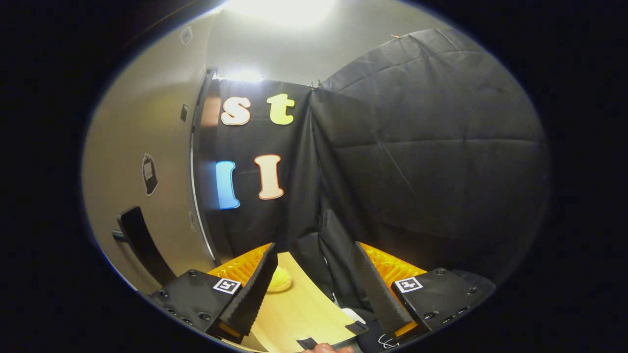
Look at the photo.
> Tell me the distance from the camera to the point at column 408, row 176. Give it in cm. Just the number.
46
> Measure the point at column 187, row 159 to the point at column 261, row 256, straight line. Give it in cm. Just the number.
28
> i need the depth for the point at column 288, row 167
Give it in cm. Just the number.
98
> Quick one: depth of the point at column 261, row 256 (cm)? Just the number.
12
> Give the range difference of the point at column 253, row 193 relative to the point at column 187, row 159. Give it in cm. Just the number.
61
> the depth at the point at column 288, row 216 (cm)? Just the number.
100
